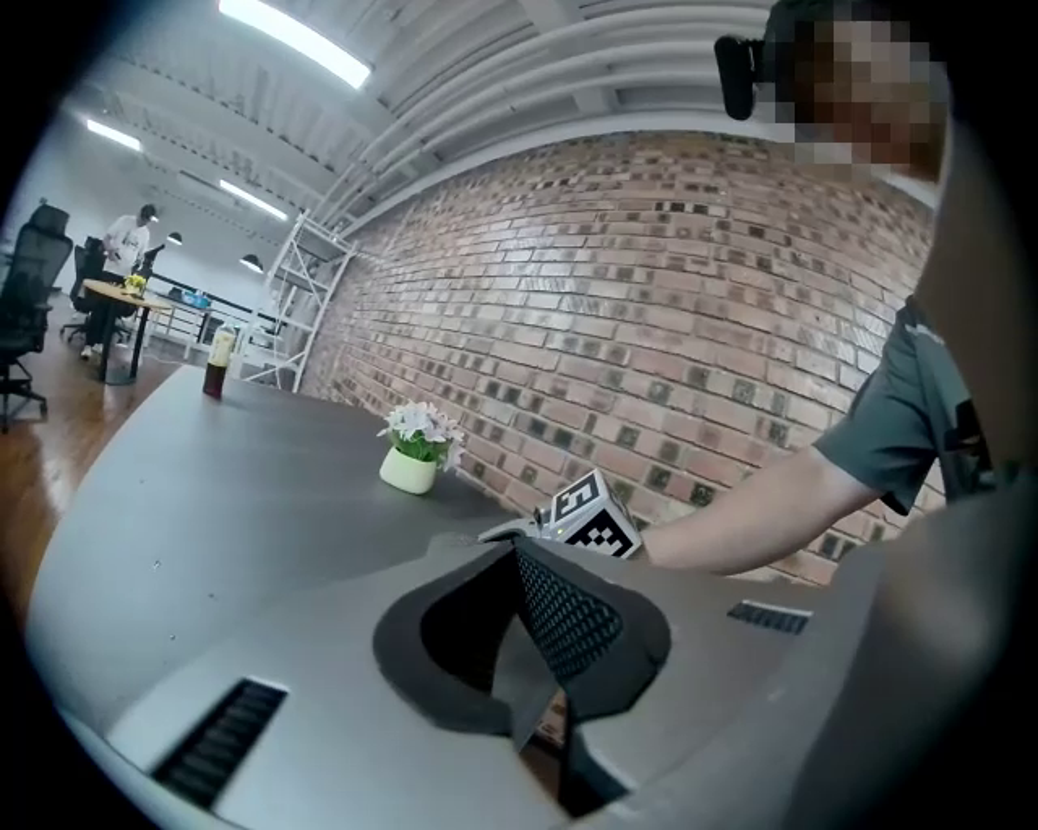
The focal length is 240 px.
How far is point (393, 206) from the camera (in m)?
1.77
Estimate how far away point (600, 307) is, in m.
0.62
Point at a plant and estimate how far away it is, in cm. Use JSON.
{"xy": [419, 430], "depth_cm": 49.8}
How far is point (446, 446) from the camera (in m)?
0.55
